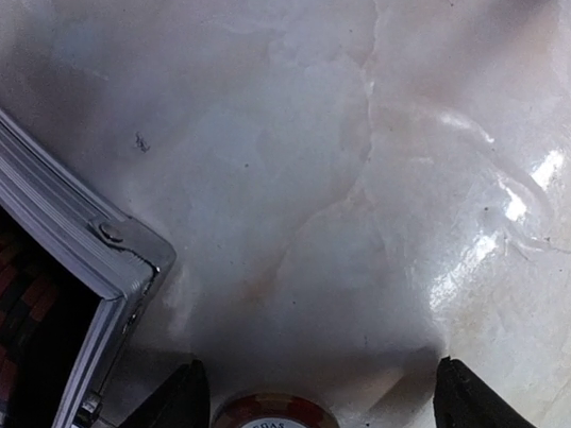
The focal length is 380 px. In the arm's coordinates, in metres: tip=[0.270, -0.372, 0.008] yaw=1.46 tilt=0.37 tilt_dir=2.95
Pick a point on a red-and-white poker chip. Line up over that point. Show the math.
Red-and-white poker chip: at (273, 422)
Where the gripper would land: (320, 378)
Error right in the image: about -0.014 m
Error up in the image: about -0.012 m
Image right, in the arm's axes = (cos(yaw), sin(yaw)) = (cos(1.46), sin(1.46)) = (0.111, 0.994)
Image up, in the arm's axes = (-sin(yaw), cos(yaw)) = (-0.994, 0.111)
Move = error right * image right + error up * image up = -0.014 * (0.111, 0.994) + (-0.012) * (-0.994, 0.111) = (0.010, -0.015) m
Goal = tip + move = (0.270, -0.372) + (0.010, -0.015) = (0.280, -0.387) m
Distance to move = sqrt(0.010^2 + (-0.015)^2) = 0.018 m
Lined up already (within 0.02 m)? 0.018 < 0.02, so yes
